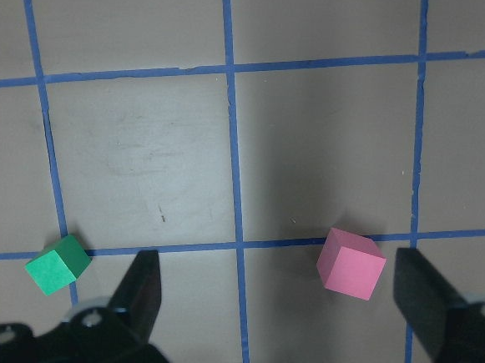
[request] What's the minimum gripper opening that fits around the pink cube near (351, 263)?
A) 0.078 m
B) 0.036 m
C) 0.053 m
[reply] A
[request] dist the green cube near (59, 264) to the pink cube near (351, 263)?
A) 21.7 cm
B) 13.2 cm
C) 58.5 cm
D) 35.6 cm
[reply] D
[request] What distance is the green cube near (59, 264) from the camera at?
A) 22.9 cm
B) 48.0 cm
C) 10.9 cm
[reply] B
